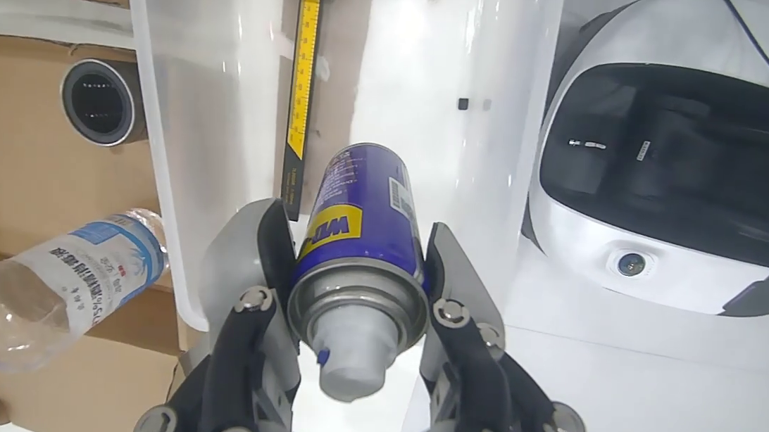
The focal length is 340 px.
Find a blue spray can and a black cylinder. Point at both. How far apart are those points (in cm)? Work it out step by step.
Blue spray can: pixel (365, 207), depth ≈ 12.2 cm
Black cylinder: pixel (101, 103), depth ≈ 20.8 cm
Offset across the image ≈ 18.3 cm
Depth offset = 20.8 − 12.2 = 8.6 cm
Total distance = √(offset across the image² + depth offset²) = √(18.3² + 8.6²) = 20.2 cm
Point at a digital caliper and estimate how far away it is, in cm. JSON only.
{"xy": [308, 17], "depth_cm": 22.4}
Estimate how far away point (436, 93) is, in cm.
24.2
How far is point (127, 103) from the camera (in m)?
0.19
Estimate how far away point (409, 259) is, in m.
0.11
